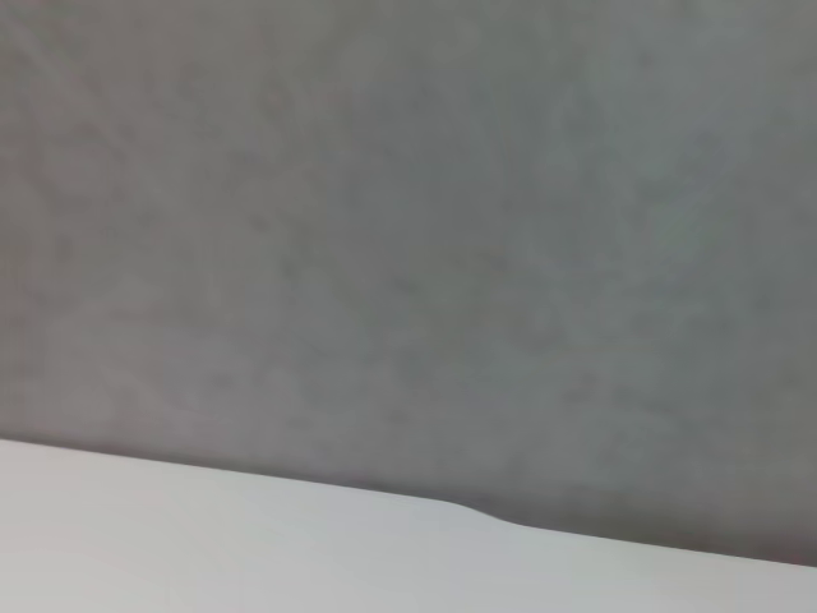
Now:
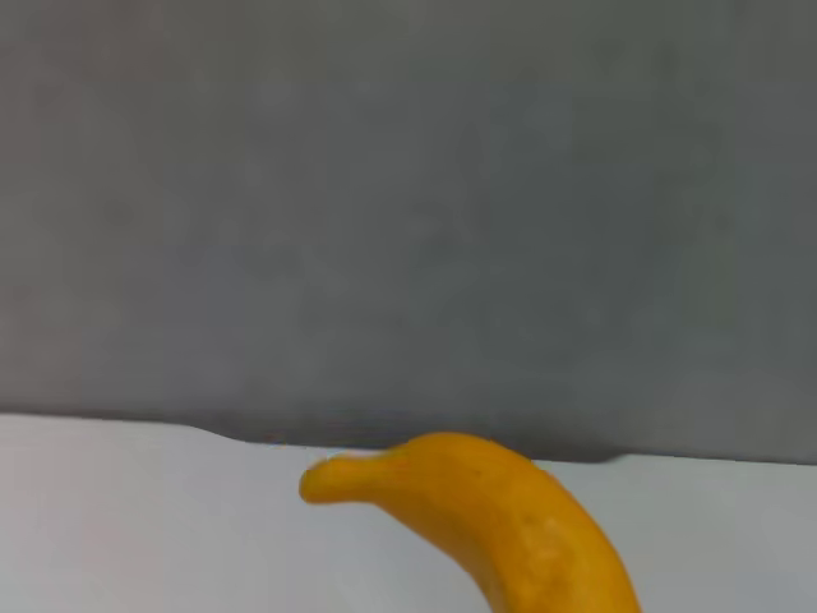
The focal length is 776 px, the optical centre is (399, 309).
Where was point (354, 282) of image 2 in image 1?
[608, 355]
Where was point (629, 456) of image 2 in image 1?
out of view
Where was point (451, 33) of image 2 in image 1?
[726, 109]
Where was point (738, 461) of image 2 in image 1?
out of view
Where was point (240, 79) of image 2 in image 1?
[518, 153]
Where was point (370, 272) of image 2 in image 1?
[626, 345]
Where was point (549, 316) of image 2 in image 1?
[813, 401]
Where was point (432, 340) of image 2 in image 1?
[685, 421]
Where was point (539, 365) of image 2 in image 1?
[799, 456]
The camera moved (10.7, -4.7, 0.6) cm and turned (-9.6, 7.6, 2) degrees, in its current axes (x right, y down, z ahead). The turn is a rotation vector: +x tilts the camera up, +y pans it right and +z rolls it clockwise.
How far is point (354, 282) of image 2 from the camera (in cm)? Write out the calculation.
In image 1: (608, 355)
Lens distortion: small
With the camera's turn undone = (608, 355) rotated by (9.6, -7.6, -2) degrees = (501, 220)
Disparity in x = 501 − 354 = 147 px
Pixels from centre = 501 − 399 = 102 px
Depth = (focal length × move right − pixels from centre × move ahead) ÷ disparity = (776 × 10.7 − 102 × 0.6) ÷ 147 = (8303.2 − 61.2) ÷ 147 = 8242 ÷ 147 = 56.1 cm
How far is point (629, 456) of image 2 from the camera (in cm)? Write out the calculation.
In image 1: out of view, so can't triangulate
Depth ≈ 67.9 cm
